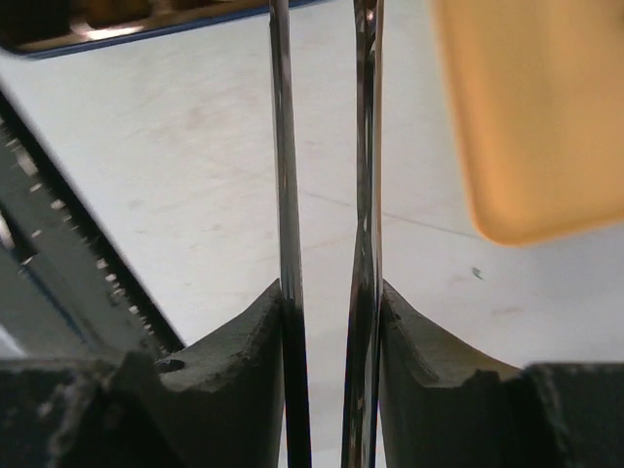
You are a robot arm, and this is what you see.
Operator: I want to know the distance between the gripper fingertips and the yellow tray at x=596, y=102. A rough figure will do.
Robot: Distance from the fingertips to the yellow tray: 22 cm.
